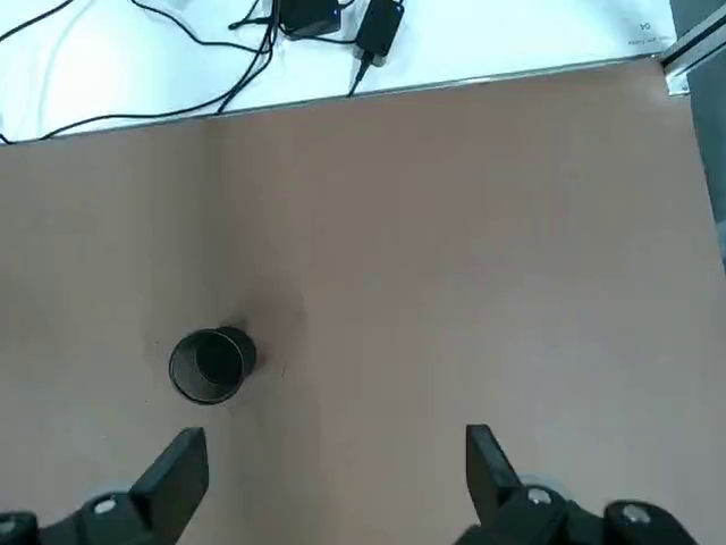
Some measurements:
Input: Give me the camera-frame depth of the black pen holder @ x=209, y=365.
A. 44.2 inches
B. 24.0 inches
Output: B. 24.0 inches
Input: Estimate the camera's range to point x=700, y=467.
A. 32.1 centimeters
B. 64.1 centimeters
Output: B. 64.1 centimeters
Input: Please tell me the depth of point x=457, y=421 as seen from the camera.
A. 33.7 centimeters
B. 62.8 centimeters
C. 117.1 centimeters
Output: B. 62.8 centimeters
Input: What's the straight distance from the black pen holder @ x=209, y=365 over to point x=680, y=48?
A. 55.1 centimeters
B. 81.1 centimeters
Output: B. 81.1 centimeters
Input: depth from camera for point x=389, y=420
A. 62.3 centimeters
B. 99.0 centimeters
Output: A. 62.3 centimeters
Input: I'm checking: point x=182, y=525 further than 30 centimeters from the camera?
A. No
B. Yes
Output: A. No
